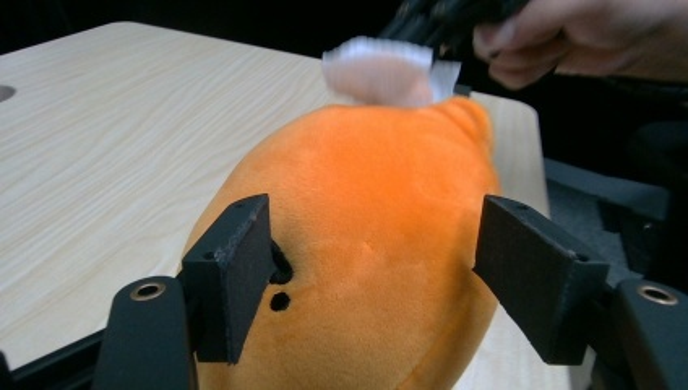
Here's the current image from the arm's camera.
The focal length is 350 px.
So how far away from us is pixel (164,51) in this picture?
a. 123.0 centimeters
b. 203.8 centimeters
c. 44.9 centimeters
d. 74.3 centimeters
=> c
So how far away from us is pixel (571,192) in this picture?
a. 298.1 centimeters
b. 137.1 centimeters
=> b
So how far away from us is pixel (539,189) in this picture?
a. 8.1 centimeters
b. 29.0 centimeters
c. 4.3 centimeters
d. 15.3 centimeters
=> b
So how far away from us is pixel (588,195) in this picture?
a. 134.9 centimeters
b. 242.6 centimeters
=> a
